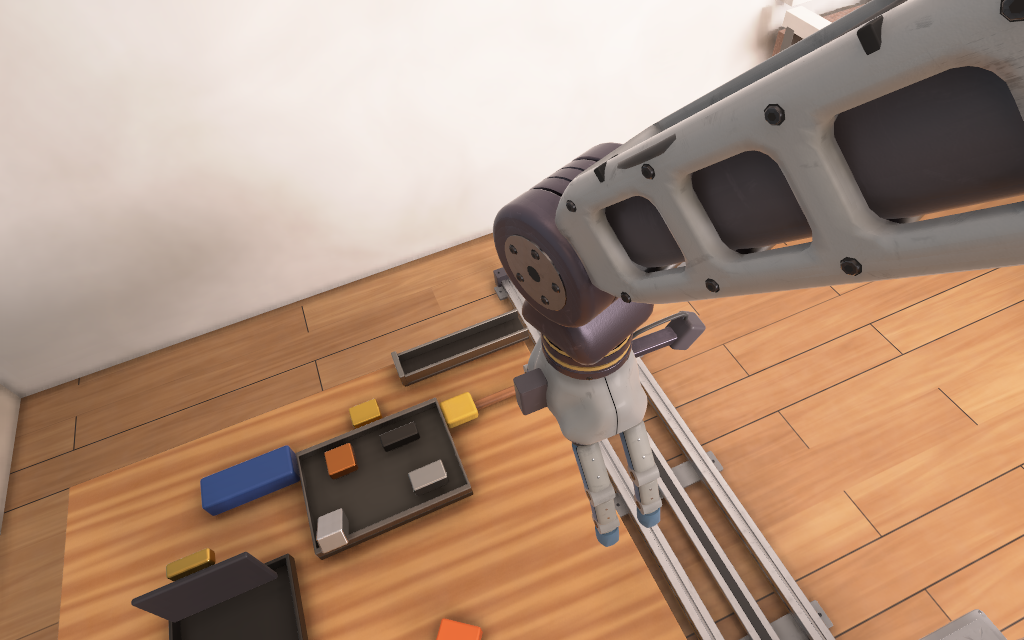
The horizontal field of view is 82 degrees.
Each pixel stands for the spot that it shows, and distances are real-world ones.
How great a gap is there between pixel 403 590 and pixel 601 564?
10.11 inches

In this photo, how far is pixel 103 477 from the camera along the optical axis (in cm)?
89.8

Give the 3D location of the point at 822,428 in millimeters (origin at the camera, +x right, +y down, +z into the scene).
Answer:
(861, 301, 1632)

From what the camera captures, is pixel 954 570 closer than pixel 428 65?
Yes

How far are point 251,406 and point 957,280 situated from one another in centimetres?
229.4

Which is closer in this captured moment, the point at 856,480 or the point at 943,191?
the point at 943,191

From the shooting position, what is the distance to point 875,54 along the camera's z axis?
0.13 m

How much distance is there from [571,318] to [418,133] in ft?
5.42

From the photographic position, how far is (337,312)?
2.06 metres

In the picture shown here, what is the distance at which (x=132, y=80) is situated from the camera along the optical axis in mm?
1417

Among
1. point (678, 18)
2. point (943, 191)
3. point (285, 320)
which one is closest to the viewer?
point (943, 191)

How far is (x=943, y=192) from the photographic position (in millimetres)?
143

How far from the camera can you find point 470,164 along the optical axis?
1.98 m

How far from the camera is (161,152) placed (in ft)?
5.12

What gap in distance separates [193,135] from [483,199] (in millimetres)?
922

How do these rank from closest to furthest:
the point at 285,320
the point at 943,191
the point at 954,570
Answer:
the point at 943,191
the point at 954,570
the point at 285,320

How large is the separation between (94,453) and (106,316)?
421mm

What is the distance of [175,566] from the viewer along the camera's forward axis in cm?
67.0

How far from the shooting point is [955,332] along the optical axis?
1.79 metres

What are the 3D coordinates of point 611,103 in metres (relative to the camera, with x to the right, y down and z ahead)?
(0.342, -0.744, 2.023)

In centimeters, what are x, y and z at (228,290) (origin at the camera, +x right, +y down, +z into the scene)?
(-94.2, -9.8, 195.7)

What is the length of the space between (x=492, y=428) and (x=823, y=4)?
2073 millimetres

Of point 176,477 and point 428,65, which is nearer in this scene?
point 176,477
